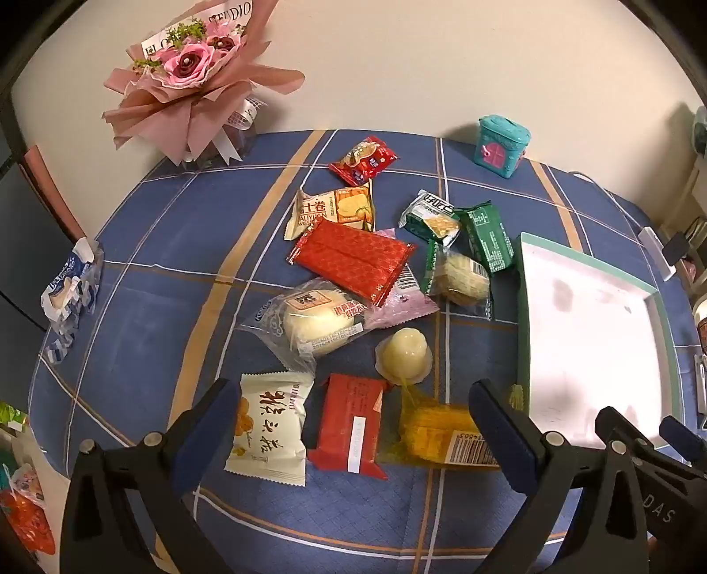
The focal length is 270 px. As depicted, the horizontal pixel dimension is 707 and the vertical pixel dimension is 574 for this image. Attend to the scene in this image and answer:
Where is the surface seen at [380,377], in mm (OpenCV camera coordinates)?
(23, 61, 217)

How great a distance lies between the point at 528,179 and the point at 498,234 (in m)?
0.24

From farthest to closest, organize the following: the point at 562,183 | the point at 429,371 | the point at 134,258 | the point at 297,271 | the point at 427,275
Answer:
the point at 562,183 > the point at 134,258 > the point at 297,271 > the point at 427,275 > the point at 429,371

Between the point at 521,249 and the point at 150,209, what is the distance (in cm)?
57.1

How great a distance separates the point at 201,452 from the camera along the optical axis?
0.07 m

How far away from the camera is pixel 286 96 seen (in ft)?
1.33

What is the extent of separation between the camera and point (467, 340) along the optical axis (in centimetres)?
22.8

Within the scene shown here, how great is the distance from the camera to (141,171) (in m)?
0.45

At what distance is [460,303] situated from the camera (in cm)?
23.5

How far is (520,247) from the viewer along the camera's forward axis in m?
0.25

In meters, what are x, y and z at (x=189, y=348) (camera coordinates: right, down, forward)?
(-0.163, 0.045, 0.234)

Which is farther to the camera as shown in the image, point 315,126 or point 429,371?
point 315,126

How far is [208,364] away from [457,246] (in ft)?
0.94

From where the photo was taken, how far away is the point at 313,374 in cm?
20.4

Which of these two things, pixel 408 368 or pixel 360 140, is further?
pixel 360 140

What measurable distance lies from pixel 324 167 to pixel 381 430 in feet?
1.20

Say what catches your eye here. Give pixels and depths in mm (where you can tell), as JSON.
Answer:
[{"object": "blue plaid cloth", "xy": [146, 282], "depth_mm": 282}, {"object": "bouquet", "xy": [194, 84]}, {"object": "yellow pack", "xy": [437, 433], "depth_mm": 160}, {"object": "white pack", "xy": [269, 428], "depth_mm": 181}, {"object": "snacks", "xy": [353, 309], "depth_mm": 207}, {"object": "red pack", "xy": [351, 424], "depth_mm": 176}]

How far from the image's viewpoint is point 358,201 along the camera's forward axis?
27.7cm
